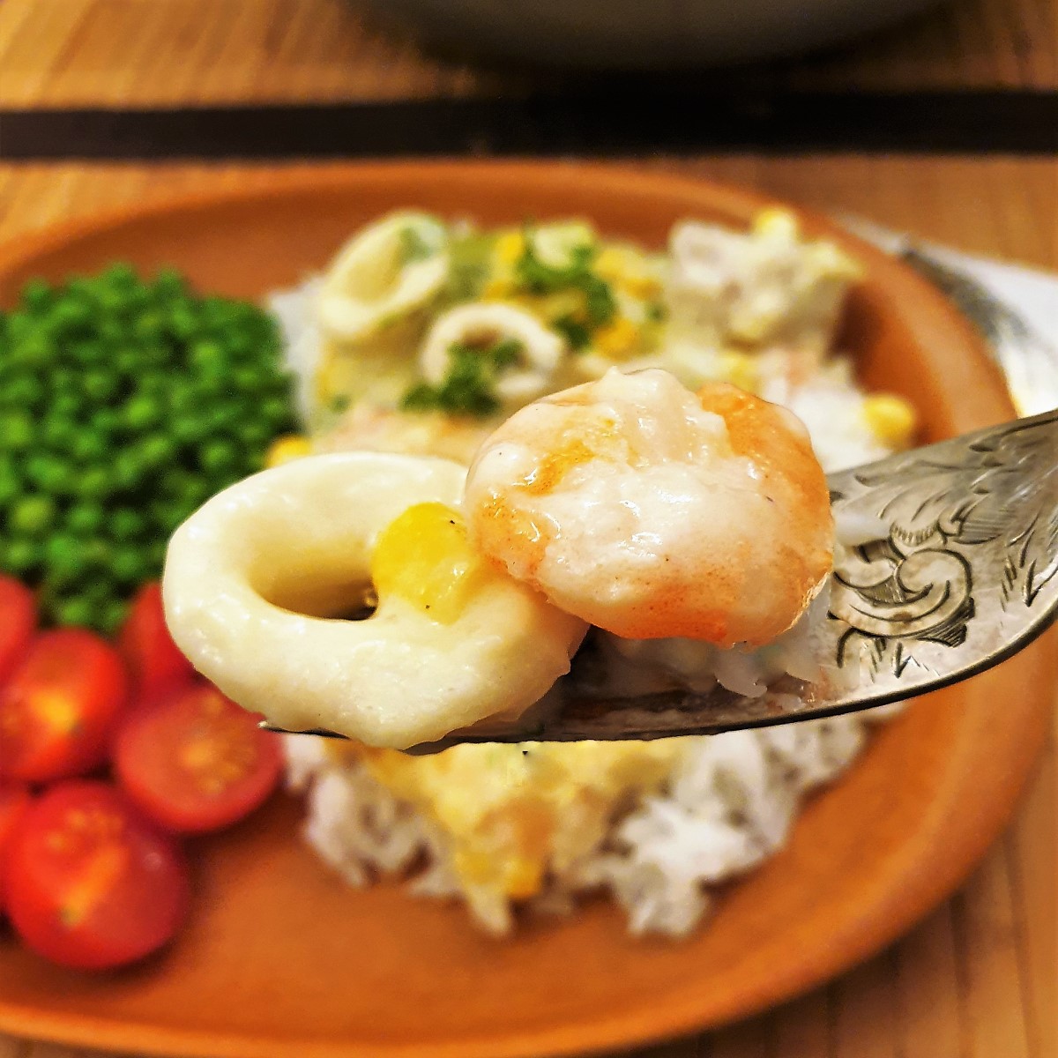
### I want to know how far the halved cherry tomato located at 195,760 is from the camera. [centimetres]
21.5 centimetres

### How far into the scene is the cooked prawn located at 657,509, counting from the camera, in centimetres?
13.1 centimetres

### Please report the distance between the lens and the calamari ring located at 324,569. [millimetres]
144 millimetres

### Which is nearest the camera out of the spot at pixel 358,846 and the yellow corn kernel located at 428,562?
The yellow corn kernel located at 428,562

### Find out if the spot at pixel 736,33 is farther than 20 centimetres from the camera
Yep

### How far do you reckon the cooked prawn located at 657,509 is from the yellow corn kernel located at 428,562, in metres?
0.022 metres

